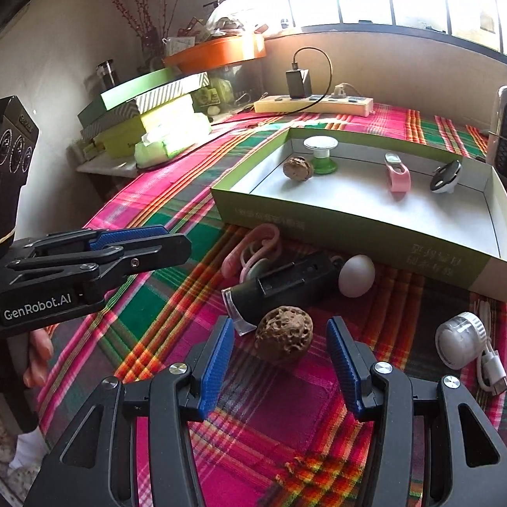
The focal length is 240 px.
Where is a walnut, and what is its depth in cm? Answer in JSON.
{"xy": [284, 331], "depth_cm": 10.7}
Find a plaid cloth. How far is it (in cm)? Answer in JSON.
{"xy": [280, 439], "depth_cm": 9.5}
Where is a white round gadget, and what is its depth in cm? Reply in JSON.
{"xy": [460, 338], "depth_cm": 8.8}
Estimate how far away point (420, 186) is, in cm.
20.1
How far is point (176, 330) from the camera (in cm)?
14.5
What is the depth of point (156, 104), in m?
0.353
